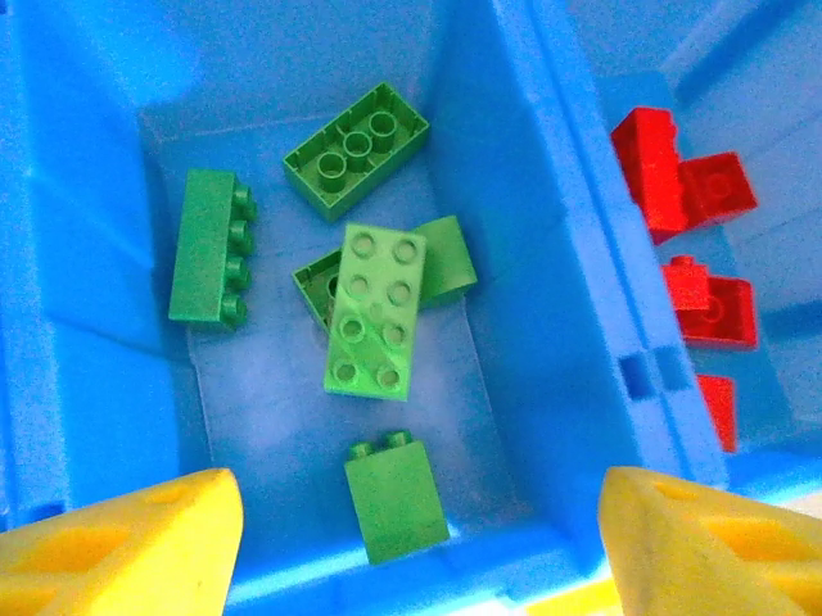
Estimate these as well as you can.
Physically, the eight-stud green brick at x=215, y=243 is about 2.6 inches in length.
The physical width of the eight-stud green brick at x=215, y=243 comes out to 1.2 inches.
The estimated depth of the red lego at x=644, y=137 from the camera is 9.6 inches.
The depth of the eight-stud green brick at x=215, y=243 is 8.0 inches.
